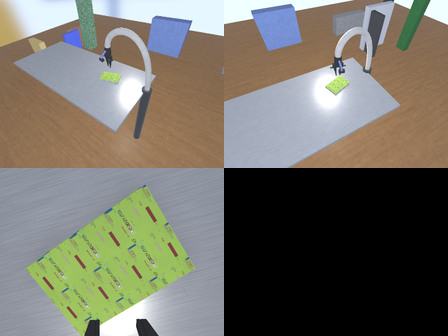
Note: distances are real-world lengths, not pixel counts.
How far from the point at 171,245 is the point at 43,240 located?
0.176 metres

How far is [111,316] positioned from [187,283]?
0.126 m

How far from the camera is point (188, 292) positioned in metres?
0.277

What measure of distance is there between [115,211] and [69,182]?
0.077 meters

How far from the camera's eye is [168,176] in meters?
0.233

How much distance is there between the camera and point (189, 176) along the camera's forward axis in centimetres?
23.4

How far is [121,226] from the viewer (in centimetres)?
22.0

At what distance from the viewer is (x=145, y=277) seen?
0.238 meters

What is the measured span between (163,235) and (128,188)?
0.078 m

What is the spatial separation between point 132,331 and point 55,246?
0.185 meters

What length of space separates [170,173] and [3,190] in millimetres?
224

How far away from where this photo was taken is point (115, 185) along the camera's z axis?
23.2 cm

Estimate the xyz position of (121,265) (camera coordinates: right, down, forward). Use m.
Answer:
(0.013, 0.018, 0.232)

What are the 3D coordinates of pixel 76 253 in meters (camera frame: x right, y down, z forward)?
(-0.047, 0.003, 0.226)

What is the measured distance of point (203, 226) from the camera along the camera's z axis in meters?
0.252

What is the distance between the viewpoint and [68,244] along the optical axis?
0.222 m

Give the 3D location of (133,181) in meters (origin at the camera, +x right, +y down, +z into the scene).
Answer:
(0.028, -0.094, 0.232)

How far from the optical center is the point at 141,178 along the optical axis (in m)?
0.232
